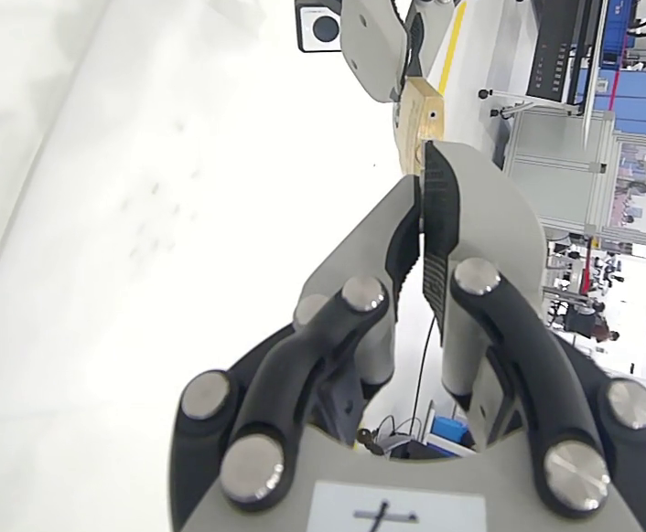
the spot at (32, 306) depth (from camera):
300 millimetres
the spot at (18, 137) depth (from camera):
263 millimetres
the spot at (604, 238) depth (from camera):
2472 millimetres
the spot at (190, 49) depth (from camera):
321 millimetres
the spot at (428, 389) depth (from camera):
2732 millimetres
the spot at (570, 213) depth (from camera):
2565 millimetres
